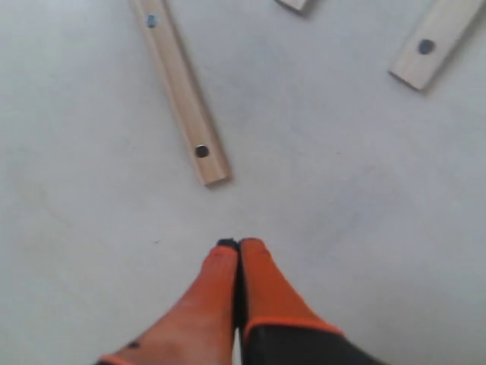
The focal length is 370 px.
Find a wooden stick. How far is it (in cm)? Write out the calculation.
Pixel: (153, 13)
Edges: (167, 94), (196, 82)
Size in the image = √((196 − 167)² + (94 − 82)²) = 31 px
Physical size ≈ 1.8 cm
Depth = focal length × physical size / size in the image = 370 × 1.8 / 31 = 21.5 cm
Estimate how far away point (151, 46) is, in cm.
21.1
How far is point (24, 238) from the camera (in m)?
0.241
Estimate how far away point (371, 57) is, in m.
0.197
